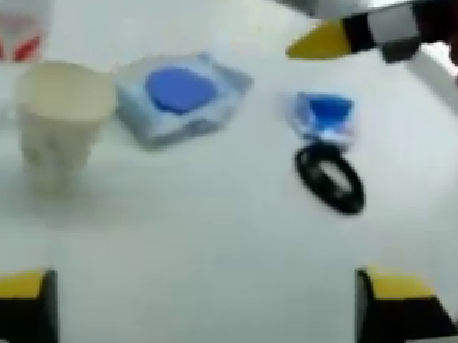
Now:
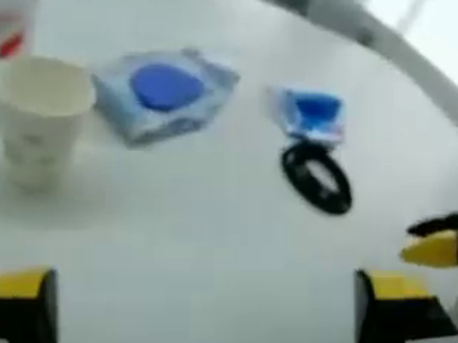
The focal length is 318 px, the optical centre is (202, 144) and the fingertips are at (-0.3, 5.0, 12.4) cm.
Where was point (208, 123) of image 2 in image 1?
[223, 125]
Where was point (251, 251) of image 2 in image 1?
[266, 252]
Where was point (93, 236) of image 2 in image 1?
[109, 239]
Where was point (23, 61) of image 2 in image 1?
[41, 66]
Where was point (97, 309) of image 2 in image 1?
[104, 309]
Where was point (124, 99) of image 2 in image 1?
[140, 102]
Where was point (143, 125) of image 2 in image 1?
[159, 127]
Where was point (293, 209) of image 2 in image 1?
[306, 210]
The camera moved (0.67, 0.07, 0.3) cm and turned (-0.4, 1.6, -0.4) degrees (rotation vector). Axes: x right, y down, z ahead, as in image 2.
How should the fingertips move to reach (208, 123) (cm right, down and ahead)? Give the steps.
Match in image 1: (223, 125)
Lens distortion: small
Without the rotation = (223, 125) rotated by (0.4, -1.6, 0.4) degrees = (214, 123)
Parallax in x = 214 - 208 = 6 px, too small to triangulate
Estimated depth ≈ 38.0 cm
Right of the camera = (x - centre x) * depth / focal length = (208 - 202) * 38.0 / 318 = 0.7 cm
Down from the camera = (y - centre y) * depth / focal length = (123 - 144) * 38.0 / 318 = -2.5 cm
From the fingertips = (right, down, depth) - fingertips = (0.7, -2.5, 38.0) - (-0.3, 5.0, 12.4) = (1.0, -7.5, 25.6) cm
Would the fingertips close on that exact spot? no
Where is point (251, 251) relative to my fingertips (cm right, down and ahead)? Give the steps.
Match in image 1: (266, 252)
Lens distortion: small
Without the rotation = (266, 252) rotated by (0.4, -1.6, 0.4) degrees = (256, 249)
Parallax in x = 256 - 251 = 5 px, too small to triangulate
Estimated depth ≈ 26.4 cm
Right of the camera ≈ 4.3 cm
Down from the camera ≈ 9.4 cm
From the fingertips = (right, down, depth) - fingertips = (4.3, 9.4, 26.4) - (-0.3, 5.0, 12.4) = (4.6, 4.4, 14.0) cm
Would the fingertips close on that exact spot? no
